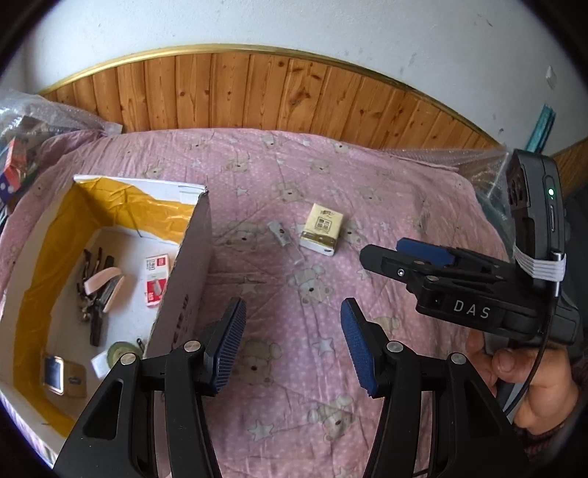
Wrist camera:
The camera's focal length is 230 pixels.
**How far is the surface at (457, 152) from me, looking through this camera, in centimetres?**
57.5 centimetres

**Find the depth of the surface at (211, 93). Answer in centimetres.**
44.7 centimetres

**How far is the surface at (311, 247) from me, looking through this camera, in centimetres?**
34.1 centimetres

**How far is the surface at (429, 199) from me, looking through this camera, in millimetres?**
514 millimetres

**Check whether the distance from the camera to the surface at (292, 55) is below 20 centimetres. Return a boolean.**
False

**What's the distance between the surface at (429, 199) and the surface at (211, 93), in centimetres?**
62.4 centimetres

